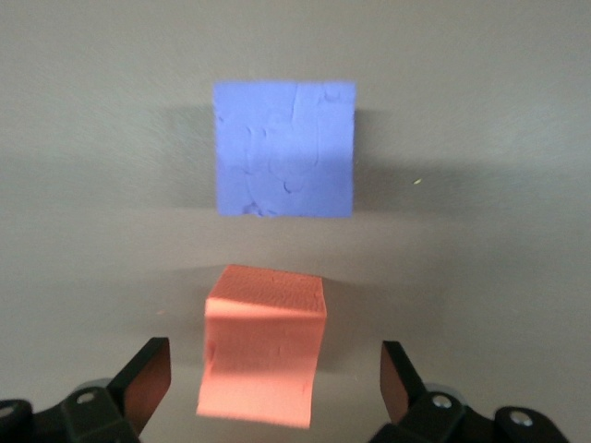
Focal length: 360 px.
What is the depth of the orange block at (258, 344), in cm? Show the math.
Physical span ~ 5.6 cm
Opposite edges: (204, 338), (319, 352)
Span in pixels = sqrt((319 - 204)**2 + (352 - 338)**2) = 116 px
Depth = focal length * physical span / span in pixels = 360 * 5.6 / 116 = 17.4 cm
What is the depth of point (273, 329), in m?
0.172
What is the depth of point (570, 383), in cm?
24.3
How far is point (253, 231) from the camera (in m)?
0.224
